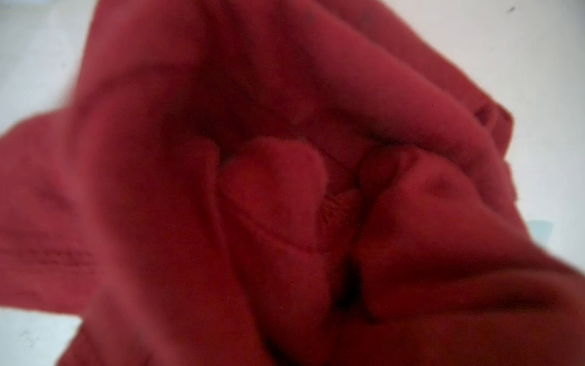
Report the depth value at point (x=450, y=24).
10.0 centimetres
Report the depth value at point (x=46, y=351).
9.6 centimetres
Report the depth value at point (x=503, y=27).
10.3 centimetres
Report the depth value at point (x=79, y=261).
8.5 centimetres
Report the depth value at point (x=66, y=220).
8.2 centimetres
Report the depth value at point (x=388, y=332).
5.9 centimetres
